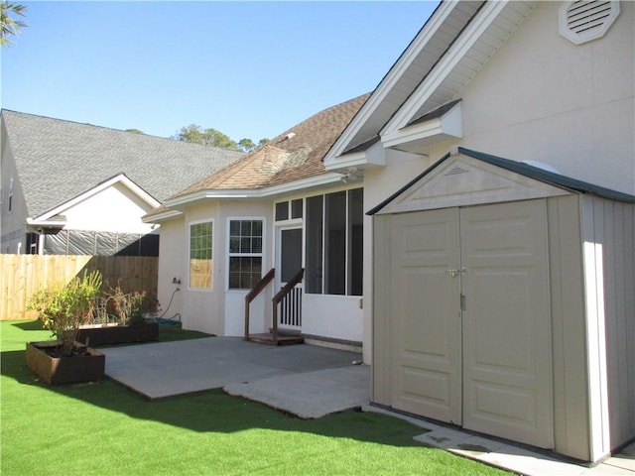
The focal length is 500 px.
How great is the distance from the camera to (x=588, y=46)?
5.73 metres

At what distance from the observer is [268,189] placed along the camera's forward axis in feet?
38.8

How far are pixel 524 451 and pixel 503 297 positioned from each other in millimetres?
1333

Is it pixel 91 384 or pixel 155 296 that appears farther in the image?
pixel 155 296

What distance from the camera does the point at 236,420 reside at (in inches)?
216

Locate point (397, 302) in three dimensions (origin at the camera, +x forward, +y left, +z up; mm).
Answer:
(5723, -905, -737)

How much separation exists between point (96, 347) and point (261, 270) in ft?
13.2

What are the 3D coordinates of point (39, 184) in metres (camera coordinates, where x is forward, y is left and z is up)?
(20.89, 11.52, 2.20)

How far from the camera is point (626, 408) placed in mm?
4555

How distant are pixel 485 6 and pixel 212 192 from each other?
25.1 ft

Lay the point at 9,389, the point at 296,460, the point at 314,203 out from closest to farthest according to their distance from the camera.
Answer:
the point at 296,460, the point at 9,389, the point at 314,203

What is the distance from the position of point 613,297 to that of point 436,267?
64.4 inches

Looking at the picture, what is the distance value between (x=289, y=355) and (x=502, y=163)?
6052mm

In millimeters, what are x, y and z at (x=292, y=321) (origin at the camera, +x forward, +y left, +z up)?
(11617, 582, -1929)

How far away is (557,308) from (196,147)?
26302 millimetres

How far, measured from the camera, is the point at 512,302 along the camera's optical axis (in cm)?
465

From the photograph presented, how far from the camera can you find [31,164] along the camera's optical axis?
22094mm

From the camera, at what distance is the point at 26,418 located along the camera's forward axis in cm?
563

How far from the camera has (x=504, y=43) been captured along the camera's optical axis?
21.5ft

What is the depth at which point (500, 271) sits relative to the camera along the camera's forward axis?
4770 millimetres

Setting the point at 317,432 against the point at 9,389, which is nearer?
the point at 317,432

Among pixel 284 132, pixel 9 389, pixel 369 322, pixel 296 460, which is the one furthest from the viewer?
pixel 284 132

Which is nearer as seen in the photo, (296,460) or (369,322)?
(296,460)
